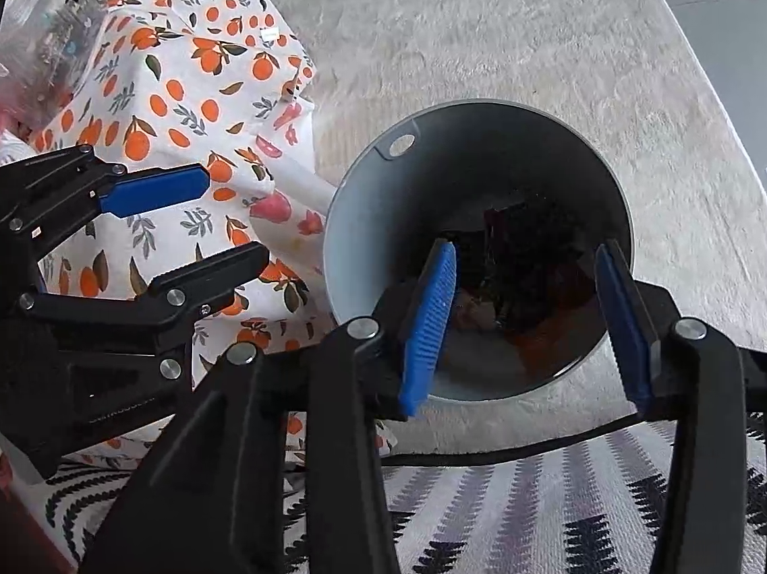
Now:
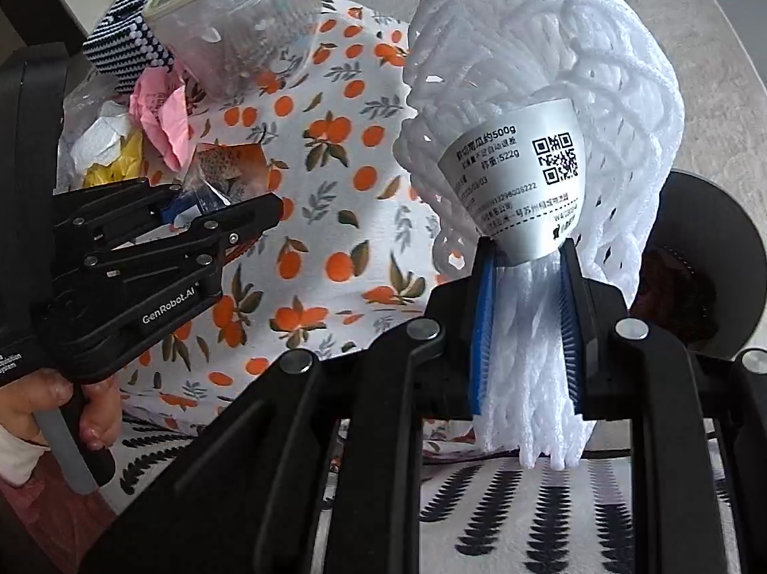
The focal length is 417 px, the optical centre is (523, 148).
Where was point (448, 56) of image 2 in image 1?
out of view
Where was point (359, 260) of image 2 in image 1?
[100, 272]
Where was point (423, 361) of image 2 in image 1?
on the gripper
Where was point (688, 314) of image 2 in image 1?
[571, 277]
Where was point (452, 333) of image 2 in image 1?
on the gripper
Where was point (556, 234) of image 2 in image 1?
out of view
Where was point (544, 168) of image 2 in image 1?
out of view
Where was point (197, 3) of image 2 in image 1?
out of view
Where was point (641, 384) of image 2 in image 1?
on the gripper
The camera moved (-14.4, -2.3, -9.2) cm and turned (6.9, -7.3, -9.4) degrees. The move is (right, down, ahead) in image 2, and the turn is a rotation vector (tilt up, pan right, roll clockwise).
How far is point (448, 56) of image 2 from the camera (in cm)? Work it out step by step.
In image 1: out of view, so can't triangulate
Estimated depth ~ 12.1 cm
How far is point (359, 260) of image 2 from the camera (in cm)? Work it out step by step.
In image 1: (100, 272)
Lens distortion: too large to triangulate
Estimated depth ~ 26.5 cm
